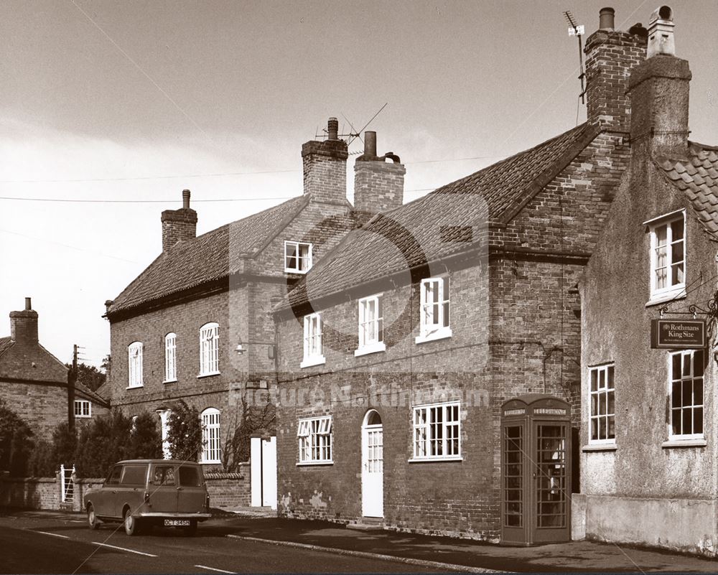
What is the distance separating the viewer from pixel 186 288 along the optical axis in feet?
121

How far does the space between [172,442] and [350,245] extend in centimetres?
990

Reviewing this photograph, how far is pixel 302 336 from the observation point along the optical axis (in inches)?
1159

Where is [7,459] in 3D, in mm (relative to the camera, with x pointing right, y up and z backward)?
(-14733, -7194, -44250)

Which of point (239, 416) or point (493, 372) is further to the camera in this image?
point (239, 416)

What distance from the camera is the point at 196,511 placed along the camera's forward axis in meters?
22.9

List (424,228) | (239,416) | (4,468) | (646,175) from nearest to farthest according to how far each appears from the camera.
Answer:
(646,175), (424,228), (239,416), (4,468)

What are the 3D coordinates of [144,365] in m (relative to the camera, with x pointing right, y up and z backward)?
(-8.25, -2.98, -40.62)

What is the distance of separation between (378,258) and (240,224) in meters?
16.1

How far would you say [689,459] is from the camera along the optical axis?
1750 cm

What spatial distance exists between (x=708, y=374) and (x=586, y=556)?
3609mm

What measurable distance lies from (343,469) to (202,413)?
423 inches

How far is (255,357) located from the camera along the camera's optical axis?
112ft

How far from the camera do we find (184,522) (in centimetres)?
2284

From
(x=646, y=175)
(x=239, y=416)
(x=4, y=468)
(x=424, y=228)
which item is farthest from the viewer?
(x=4, y=468)

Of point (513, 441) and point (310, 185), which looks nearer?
point (513, 441)

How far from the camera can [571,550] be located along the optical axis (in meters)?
18.5

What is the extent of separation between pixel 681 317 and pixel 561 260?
4.39 meters

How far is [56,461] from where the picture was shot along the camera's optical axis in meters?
39.7

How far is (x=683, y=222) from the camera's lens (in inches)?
728

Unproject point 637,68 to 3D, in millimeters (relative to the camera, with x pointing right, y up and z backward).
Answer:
(5388, 4230, -20391)

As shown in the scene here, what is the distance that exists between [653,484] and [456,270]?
21.1 feet

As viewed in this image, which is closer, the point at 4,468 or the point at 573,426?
the point at 573,426
